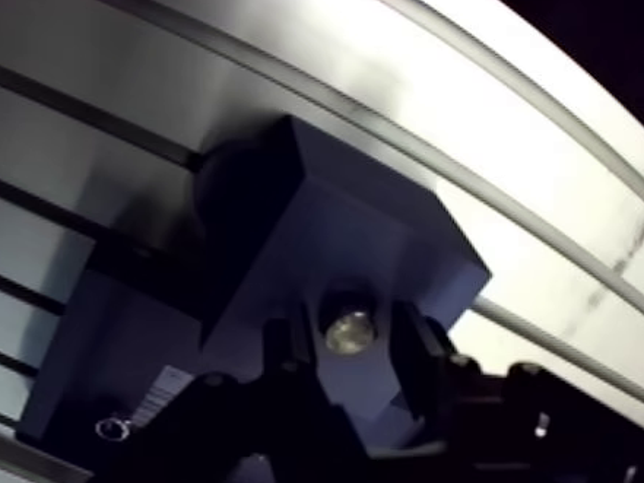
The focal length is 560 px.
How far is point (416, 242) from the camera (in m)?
0.173
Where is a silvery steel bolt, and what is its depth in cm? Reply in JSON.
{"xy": [349, 329], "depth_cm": 18.0}
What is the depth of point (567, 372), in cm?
29.4
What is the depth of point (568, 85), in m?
0.209
